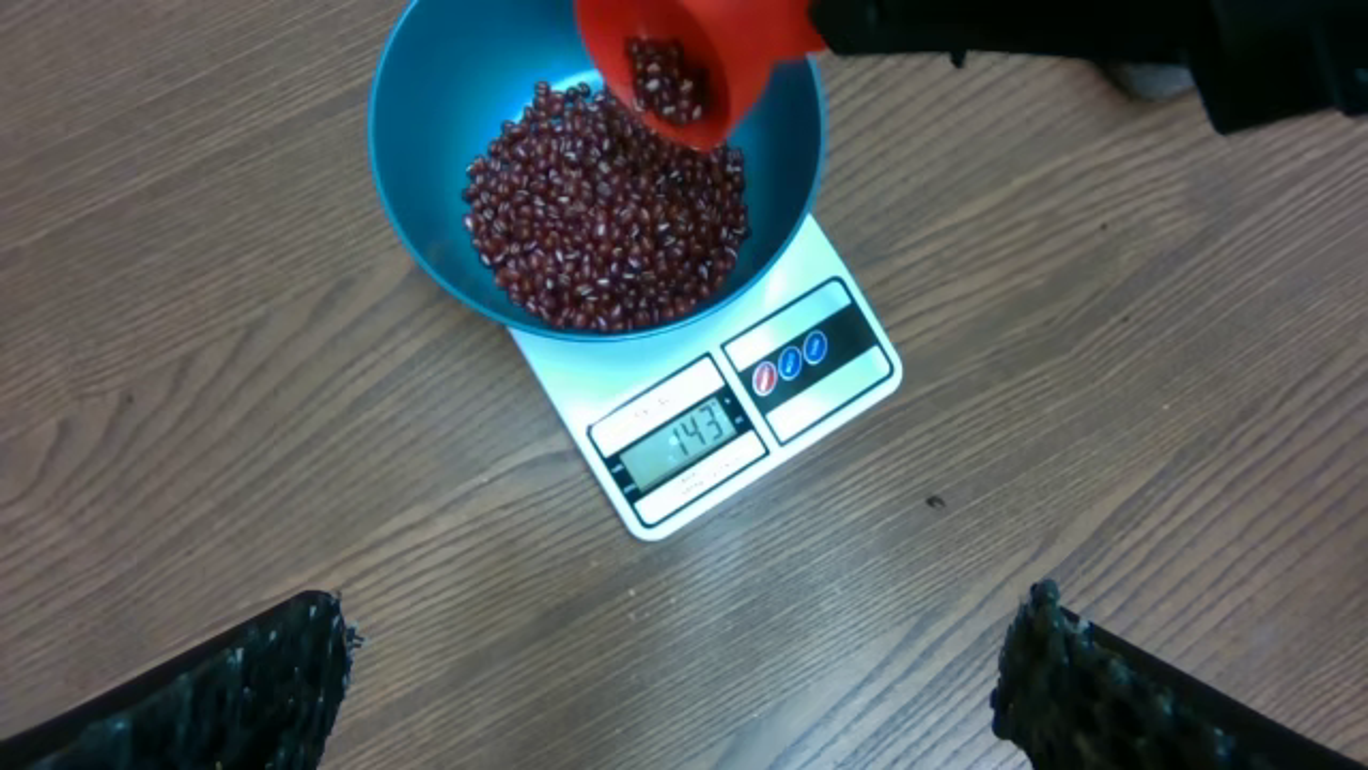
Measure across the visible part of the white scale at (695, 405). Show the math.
Physical span ≈ 15.0 cm
Opposite edges: (578, 442), (851, 279)
Span in pixels = √((851 − 578)² + (442 − 279)²) = 318 px
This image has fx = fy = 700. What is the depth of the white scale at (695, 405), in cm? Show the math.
Depth = focal length × physical span ÷ span in pixels = 700 × 15.0 ÷ 318 = 33.0 cm
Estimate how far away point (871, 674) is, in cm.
32.7
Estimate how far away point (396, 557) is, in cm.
32.3
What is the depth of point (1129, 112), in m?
0.380
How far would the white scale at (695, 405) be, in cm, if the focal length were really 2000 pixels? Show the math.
Depth = focal length × physical span ÷ span in pixels = 2000 × 15.0 ÷ 318 = 94.3 cm
